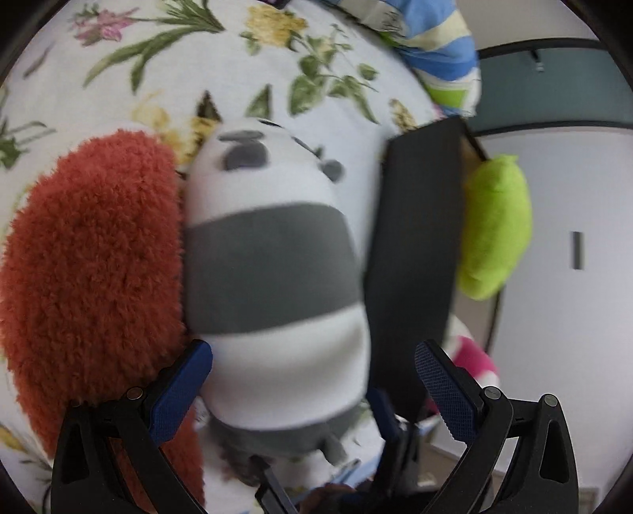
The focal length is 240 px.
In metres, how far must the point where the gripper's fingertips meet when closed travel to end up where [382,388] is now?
0.129

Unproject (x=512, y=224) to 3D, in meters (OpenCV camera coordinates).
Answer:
(0.185, -0.042, 0.168)

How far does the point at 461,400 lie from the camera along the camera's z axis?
0.217ft

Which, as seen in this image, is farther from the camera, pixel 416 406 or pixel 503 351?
pixel 503 351

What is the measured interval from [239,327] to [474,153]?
0.332 meters

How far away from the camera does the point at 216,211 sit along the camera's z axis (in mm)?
106

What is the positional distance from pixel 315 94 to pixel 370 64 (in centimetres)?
15.8

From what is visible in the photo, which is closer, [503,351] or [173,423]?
[173,423]

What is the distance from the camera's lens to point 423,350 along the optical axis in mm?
98

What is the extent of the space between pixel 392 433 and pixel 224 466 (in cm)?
17.1

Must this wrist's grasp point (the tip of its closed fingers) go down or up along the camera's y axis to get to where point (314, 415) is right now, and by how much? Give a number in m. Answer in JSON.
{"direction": "down", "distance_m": 0.045}

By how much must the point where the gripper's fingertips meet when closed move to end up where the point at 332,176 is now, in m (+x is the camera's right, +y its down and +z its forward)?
(0.011, -0.092, 0.011)

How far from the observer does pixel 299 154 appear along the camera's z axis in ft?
0.407

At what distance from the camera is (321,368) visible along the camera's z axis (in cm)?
11.5

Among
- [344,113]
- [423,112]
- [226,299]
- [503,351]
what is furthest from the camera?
[503,351]

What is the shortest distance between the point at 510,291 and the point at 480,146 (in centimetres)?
168.3

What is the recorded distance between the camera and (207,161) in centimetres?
11.2

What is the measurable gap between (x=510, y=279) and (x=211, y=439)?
1930mm

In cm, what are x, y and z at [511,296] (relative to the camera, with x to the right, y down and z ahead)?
(143.7, 19.7, 133.7)

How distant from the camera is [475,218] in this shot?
0.607 ft

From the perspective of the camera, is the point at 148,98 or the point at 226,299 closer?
the point at 226,299

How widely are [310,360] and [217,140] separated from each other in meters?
0.131

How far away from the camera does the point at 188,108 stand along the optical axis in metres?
0.147

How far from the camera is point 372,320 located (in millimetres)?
243

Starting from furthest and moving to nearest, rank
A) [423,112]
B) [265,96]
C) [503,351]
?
[503,351] > [423,112] > [265,96]

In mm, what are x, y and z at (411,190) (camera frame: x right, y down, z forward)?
(104, -85, 237)

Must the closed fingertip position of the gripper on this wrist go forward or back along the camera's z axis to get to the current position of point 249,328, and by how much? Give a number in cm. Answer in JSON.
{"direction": "back", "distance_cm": 2.5}
